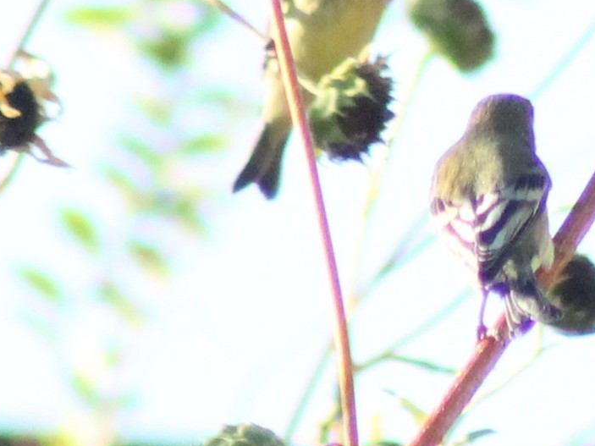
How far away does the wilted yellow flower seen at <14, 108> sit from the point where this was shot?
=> Depth: 87.5 centimeters.
